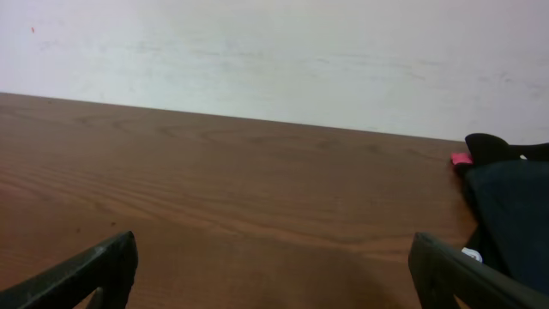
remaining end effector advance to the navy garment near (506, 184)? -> Around 26.6 centimetres.
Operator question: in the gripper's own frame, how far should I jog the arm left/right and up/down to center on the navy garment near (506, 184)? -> Right 32.9 centimetres, down 13.0 centimetres.
